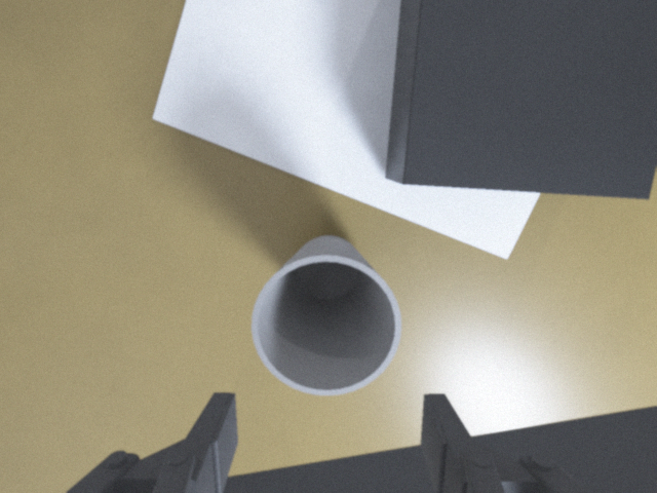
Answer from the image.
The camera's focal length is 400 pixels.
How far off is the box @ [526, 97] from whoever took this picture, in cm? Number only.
20.3
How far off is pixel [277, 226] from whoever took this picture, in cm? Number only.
29.5
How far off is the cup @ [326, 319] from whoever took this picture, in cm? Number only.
27.2
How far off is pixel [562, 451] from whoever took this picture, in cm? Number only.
113.2
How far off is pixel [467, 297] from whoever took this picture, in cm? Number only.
30.5
